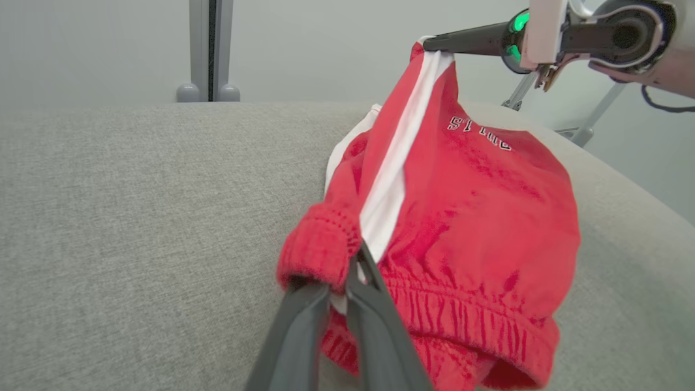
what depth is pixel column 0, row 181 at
0.158 meters or so.
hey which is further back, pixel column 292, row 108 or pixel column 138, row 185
Pixel column 292, row 108 sits farther back.
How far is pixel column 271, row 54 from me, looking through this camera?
Its depth is about 0.608 meters.
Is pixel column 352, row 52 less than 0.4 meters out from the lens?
Nope
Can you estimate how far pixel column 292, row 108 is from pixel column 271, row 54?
My estimate is 0.325 meters.
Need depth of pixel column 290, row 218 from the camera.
Pixel column 290, row 218 sits about 0.196 meters away.
